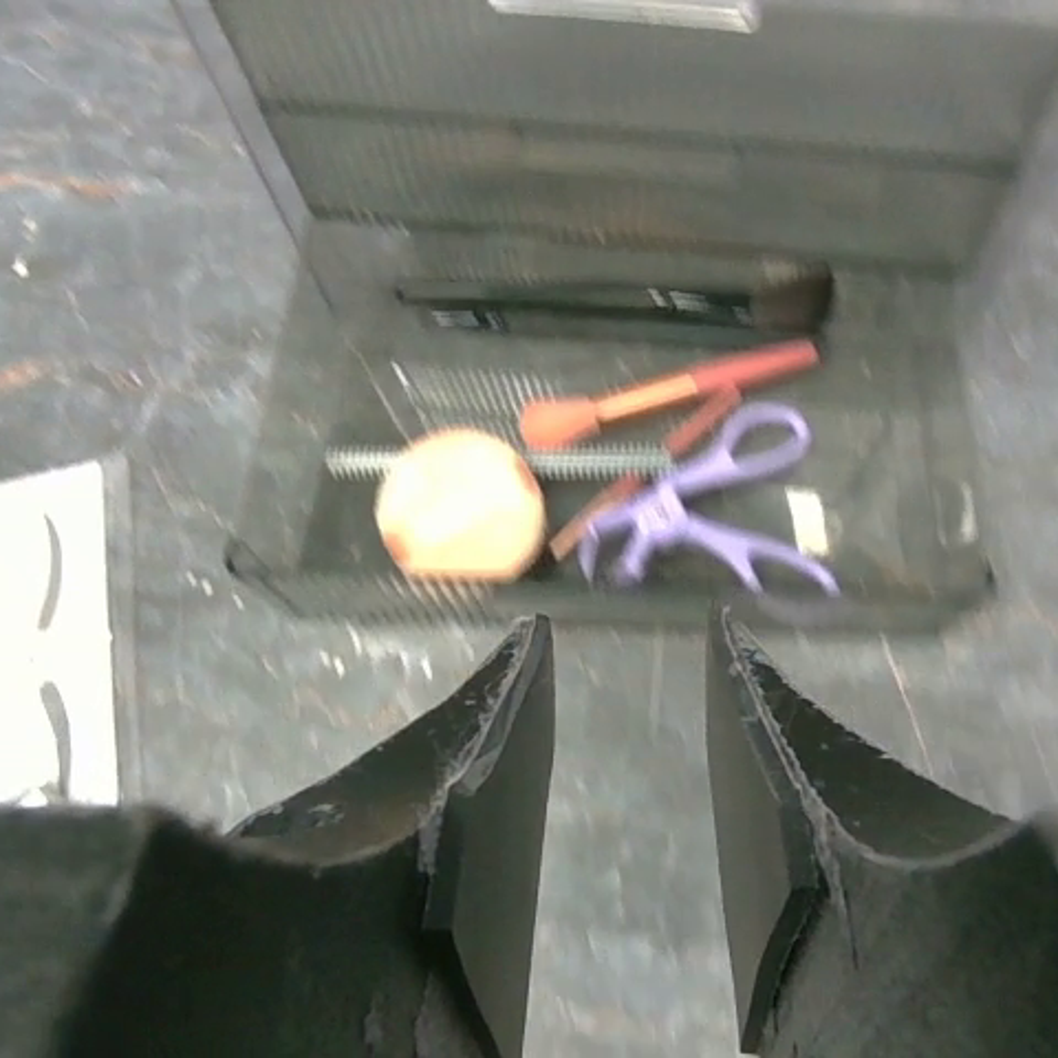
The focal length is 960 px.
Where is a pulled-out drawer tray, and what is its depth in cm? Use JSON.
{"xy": [911, 578], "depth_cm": 34.5}
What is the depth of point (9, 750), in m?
0.324
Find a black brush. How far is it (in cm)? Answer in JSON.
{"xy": [613, 305], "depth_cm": 37.9}
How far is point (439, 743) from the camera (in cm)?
9.4
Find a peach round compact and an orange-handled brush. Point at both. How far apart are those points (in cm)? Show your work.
Peach round compact: pixel (461, 503), depth ~ 33.1 cm
Orange-handled brush: pixel (668, 393), depth ~ 36.0 cm
Difference in the image plane ~ 8.4 cm
Depth difference = 36.0 - 33.1 = 2.9 cm
Straight-line distance = sqrt(difference in the image plane**2 + depth difference**2) = sqrt(8.4**2 + 2.9**2) = 8.9 cm
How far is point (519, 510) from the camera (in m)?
0.332
